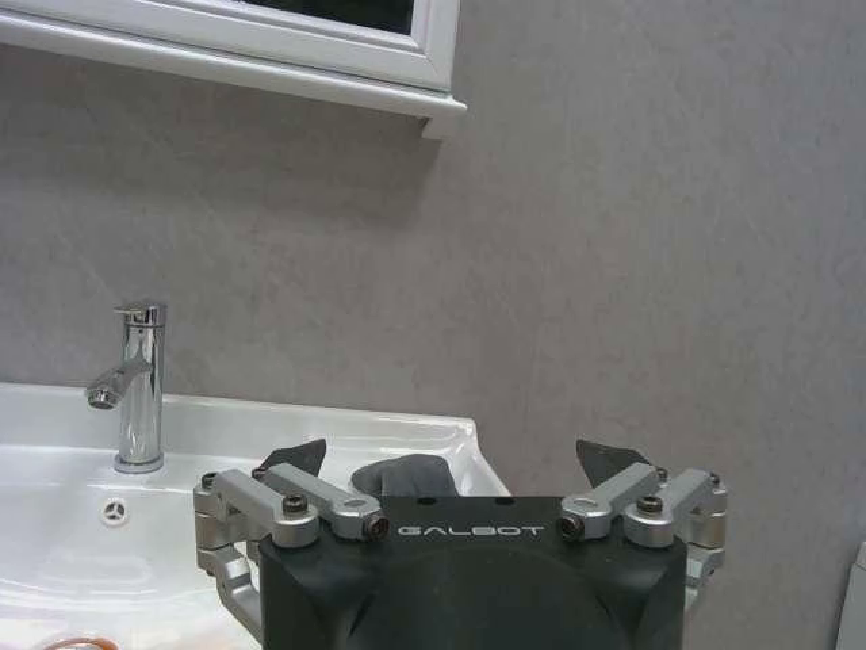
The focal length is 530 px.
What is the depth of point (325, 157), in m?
0.67
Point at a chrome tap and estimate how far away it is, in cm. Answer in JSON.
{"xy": [140, 436], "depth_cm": 58.9}
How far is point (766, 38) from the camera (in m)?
0.75
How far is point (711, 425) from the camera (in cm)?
80.6
